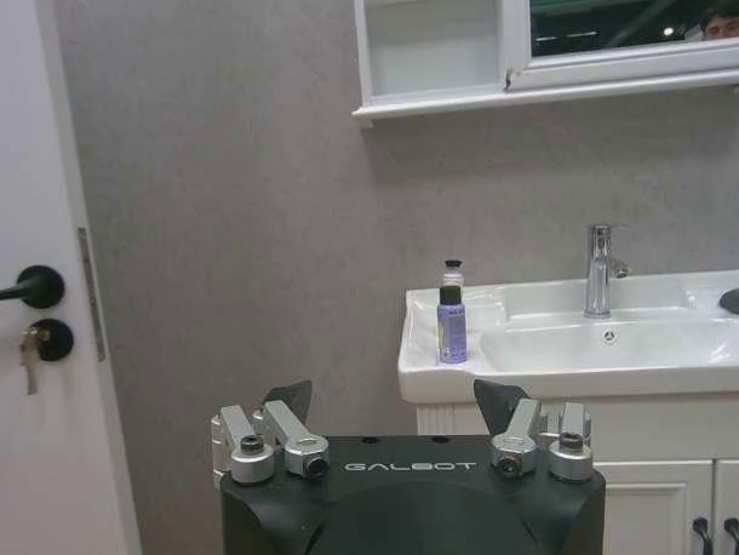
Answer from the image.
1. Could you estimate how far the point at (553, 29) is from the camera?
0.885 m
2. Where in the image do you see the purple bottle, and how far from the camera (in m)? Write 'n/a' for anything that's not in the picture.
(451, 326), 0.717 m
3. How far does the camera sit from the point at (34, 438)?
0.664 m
